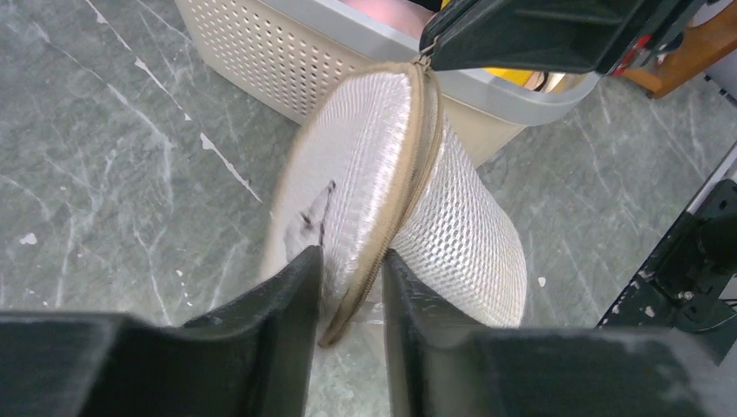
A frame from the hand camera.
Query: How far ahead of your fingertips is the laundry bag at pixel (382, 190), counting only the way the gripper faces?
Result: 1.1 cm.
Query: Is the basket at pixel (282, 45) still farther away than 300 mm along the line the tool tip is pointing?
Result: Nope.
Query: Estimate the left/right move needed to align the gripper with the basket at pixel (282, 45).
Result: 6.2 cm left.
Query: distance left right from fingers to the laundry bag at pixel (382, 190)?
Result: 1.2 cm right.
